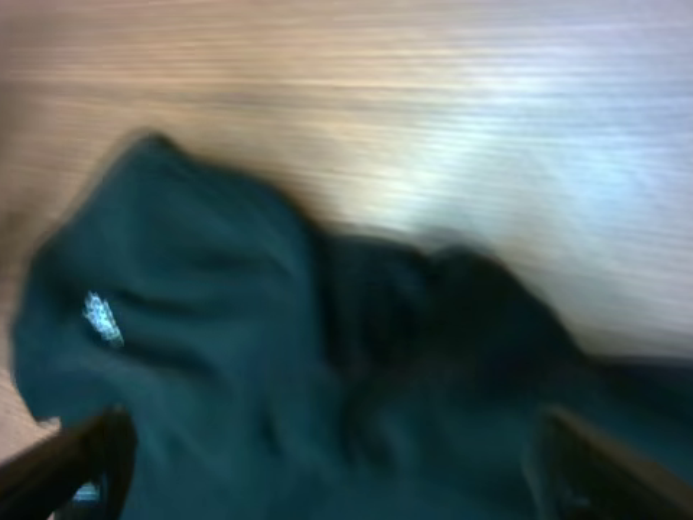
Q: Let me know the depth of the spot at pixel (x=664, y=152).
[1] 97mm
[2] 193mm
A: [2]
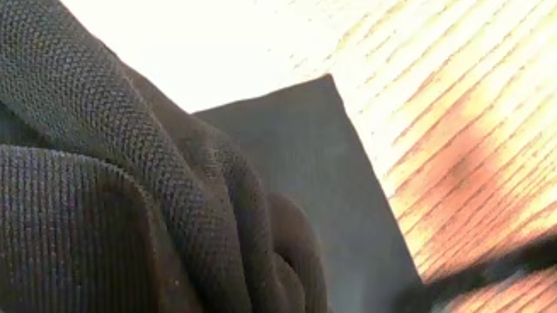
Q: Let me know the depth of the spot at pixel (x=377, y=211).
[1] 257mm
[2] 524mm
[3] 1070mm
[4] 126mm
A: [1]
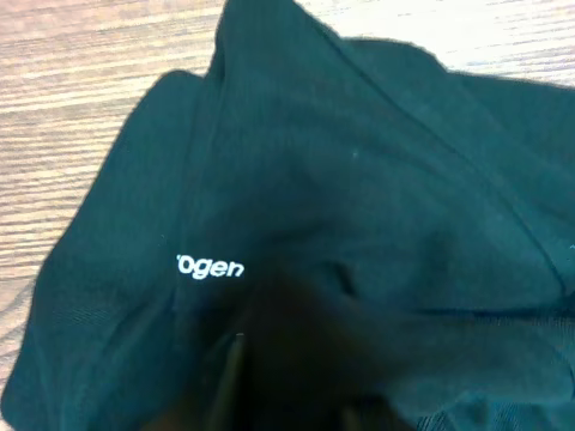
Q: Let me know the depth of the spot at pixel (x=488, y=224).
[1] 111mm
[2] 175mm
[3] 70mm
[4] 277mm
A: [2]
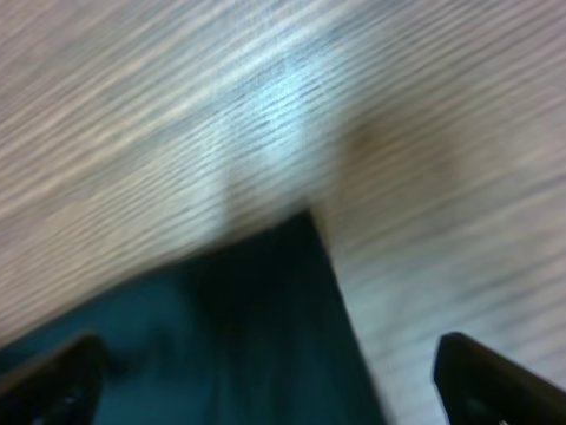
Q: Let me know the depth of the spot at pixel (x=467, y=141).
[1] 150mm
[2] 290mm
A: [1]
